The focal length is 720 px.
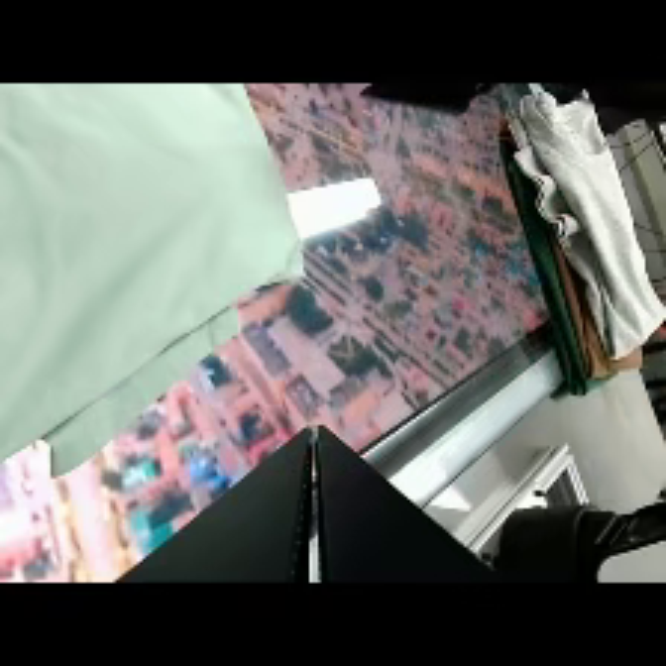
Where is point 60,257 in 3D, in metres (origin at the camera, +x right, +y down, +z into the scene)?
(-0.143, -0.050, 0.408)

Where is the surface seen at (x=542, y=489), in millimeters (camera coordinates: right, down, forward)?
(233, 145, 716)

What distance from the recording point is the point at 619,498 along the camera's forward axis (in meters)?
0.886

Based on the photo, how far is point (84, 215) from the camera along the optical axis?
1.403 feet

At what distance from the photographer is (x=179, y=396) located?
477mm

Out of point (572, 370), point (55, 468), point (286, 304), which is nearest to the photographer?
point (55, 468)

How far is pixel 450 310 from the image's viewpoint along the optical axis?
2.416 ft

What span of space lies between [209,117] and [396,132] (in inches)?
10.88

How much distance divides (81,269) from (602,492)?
2.249 ft

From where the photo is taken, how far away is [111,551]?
1.372 feet

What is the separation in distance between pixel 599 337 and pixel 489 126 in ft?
0.964

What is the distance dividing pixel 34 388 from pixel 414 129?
529 millimetres

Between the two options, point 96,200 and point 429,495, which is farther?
point 429,495

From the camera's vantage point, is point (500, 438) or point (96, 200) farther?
point (500, 438)

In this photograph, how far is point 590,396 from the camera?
0.895 m

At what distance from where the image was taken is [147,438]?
0.452m

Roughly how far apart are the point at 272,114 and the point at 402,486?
333 mm

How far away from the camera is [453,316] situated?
2.421 ft

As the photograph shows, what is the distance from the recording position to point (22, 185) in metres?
0.400

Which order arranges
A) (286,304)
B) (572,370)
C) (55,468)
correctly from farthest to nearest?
1. (572,370)
2. (286,304)
3. (55,468)

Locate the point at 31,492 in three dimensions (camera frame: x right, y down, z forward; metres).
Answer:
(-0.154, 0.082, 0.394)

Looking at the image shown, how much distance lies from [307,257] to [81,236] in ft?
0.731
